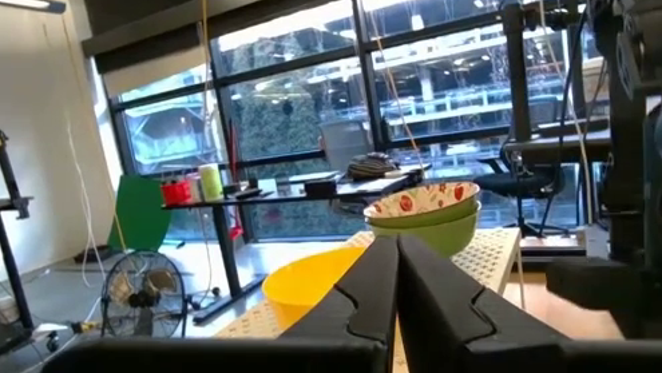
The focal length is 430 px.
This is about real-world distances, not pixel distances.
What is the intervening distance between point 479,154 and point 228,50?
233.7 cm

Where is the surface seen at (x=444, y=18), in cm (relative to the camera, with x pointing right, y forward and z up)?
(82.6, 306.0, 122.2)

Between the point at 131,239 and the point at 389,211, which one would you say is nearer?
the point at 389,211

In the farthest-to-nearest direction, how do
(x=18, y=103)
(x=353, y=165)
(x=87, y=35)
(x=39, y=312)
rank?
1. (x=87, y=35)
2. (x=18, y=103)
3. (x=39, y=312)
4. (x=353, y=165)

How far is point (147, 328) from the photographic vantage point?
8.170 ft

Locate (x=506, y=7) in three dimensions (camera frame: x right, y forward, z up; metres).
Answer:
(0.521, 1.239, 0.532)

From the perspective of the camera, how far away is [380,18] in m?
3.242

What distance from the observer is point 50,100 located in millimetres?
4110

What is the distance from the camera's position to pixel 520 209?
281.0 centimetres

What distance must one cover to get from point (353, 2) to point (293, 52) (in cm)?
65.2

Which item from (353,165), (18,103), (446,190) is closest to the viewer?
(446,190)

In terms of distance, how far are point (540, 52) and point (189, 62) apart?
2958 mm

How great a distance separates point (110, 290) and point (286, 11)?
242.2 centimetres

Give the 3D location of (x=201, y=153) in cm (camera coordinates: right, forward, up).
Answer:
(-122.4, 417.8, 32.0)

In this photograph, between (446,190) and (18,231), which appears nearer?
(446,190)

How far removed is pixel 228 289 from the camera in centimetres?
306.9

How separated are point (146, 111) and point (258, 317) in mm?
4412

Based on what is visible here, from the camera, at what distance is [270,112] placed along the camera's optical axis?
149.49 inches

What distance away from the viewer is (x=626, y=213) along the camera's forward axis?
62.8cm

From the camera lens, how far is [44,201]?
13.351 feet

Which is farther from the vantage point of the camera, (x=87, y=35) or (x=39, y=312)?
(x=87, y=35)

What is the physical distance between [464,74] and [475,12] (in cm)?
42.8

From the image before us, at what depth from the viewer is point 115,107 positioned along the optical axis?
446.3cm
